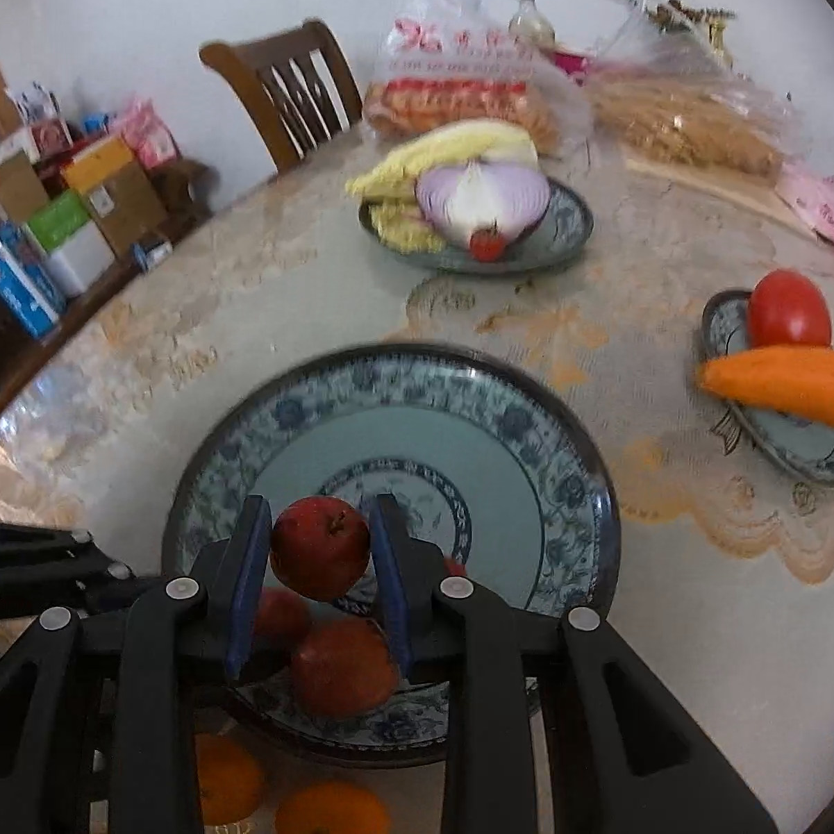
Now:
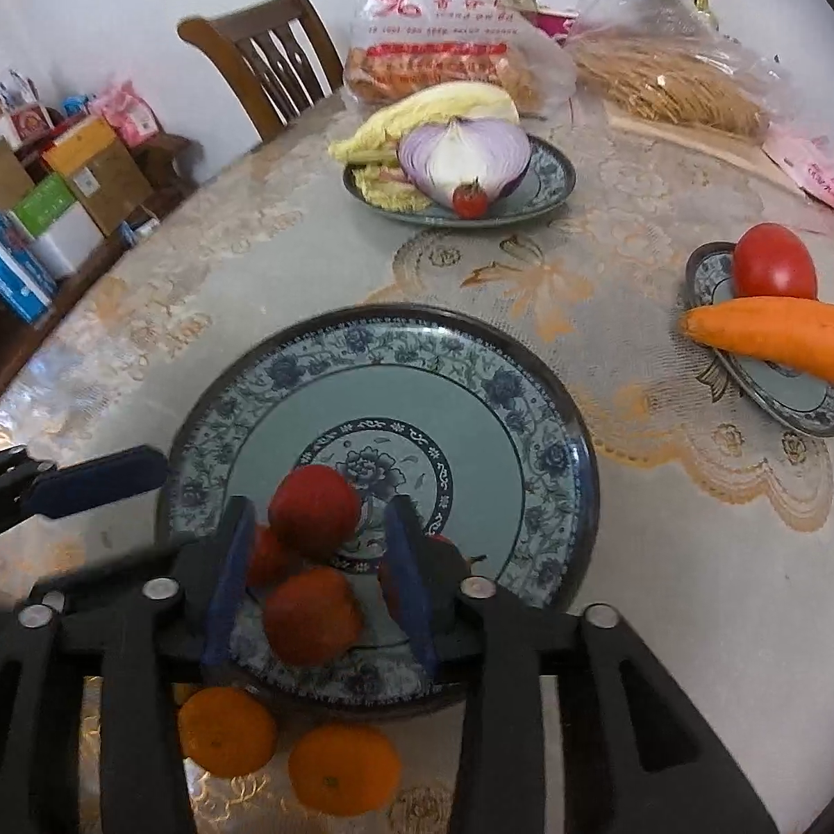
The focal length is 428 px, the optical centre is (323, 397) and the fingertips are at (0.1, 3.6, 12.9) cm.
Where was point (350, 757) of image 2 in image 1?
[340, 812]
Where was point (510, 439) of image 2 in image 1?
[525, 474]
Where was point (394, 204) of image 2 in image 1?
[410, 244]
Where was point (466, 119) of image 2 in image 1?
[485, 159]
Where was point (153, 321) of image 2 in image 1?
[159, 351]
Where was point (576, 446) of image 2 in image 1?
[594, 481]
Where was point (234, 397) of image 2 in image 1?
[239, 439]
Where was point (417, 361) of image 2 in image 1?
[426, 399]
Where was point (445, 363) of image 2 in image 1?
[455, 400]
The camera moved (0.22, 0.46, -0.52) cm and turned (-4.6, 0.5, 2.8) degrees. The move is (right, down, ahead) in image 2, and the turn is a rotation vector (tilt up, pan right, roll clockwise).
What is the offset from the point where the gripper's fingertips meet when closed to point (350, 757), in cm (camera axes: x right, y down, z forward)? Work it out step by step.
Same point in image 1: (340, 812)
Lens distortion: too large to triangulate
Depth ≈ 9.3 cm
Right of the camera ≈ 0.8 cm
Down from the camera ≈ 10.6 cm
From the fingertips = (right, down, depth) - fingertips = (0.8, 10.6, 9.3) - (0.1, 3.6, 12.9) = (0.7, 7.0, -3.6) cm
Between the fingers? no
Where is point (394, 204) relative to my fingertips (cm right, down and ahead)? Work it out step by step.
Same point in image 1: (410, 244)
Lens distortion: too large to triangulate
Depth ≈ 26.2 cm
Right of the camera ≈ 4.8 cm
Down from the camera ≈ -12.9 cm
From the fingertips = (right, down, depth) - fingertips = (4.8, -12.9, 26.2) - (0.1, 3.6, 12.9) = (4.7, -16.5, 13.3) cm
Between the fingers? no
